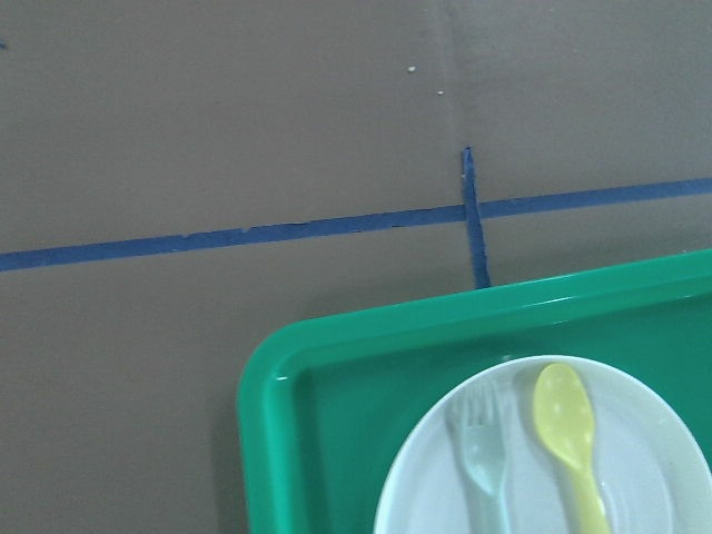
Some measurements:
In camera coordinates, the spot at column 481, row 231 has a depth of 30.6cm.
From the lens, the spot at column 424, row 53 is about 31.9cm away.
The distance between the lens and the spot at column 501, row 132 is 31.6cm.
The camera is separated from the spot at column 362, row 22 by 31.8cm.
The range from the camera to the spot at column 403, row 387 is 28.1cm.
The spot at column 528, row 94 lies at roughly 32.1cm from the camera.
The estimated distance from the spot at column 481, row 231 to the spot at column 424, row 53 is 11.6cm.
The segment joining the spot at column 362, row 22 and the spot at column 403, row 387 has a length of 22.0cm.
